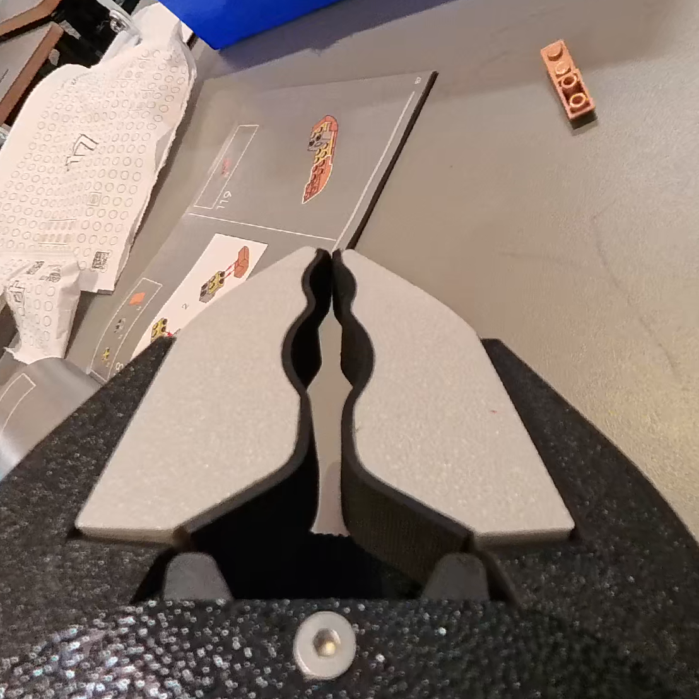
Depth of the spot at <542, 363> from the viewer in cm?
Roughly 14.5cm from the viewpoint.
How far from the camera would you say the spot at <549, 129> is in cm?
Approximately 17.0cm.
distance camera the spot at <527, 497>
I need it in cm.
Close to 7.0cm.
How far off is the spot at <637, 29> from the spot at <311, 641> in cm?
It comes to 20.3cm.
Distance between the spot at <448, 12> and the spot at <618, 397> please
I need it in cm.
Roughly 18.9cm in a straight line.
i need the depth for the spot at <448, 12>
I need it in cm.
Looks like 21.9cm.
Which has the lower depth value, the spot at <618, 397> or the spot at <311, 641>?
The nearer one is the spot at <311, 641>.
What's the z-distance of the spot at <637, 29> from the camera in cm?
I'd say 16.4cm.
